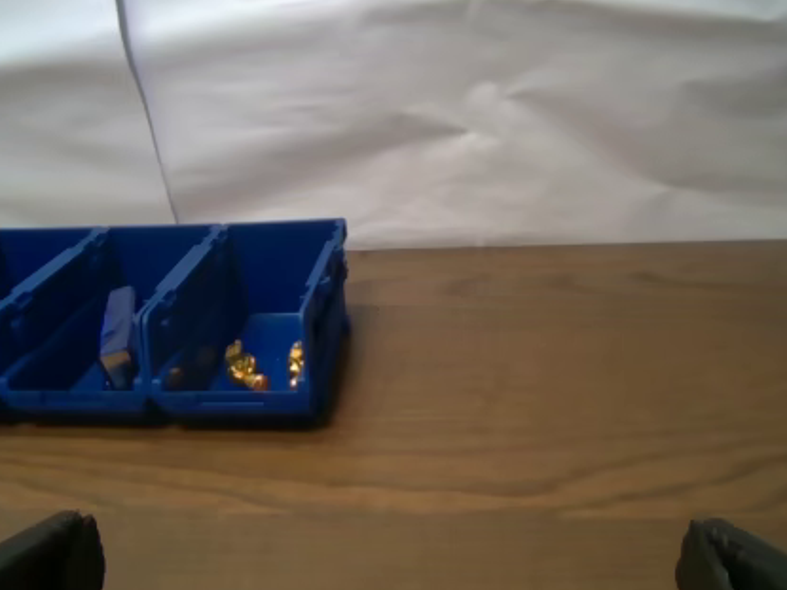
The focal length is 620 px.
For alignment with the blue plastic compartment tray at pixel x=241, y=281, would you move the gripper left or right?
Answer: To bring the tool in line with the blue plastic compartment tray, nudge it left.
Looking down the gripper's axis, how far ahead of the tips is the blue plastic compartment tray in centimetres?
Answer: Along the tool axis, the blue plastic compartment tray sits beyond the tool tip by 38.0cm.
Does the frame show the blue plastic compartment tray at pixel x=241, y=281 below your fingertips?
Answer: No.
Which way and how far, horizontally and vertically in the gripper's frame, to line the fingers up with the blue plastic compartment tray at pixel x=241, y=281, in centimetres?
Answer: Aligning the claw with the blue plastic compartment tray at pixel x=241, y=281 in the gripper frame takes 13.1cm left and 12.9cm down.
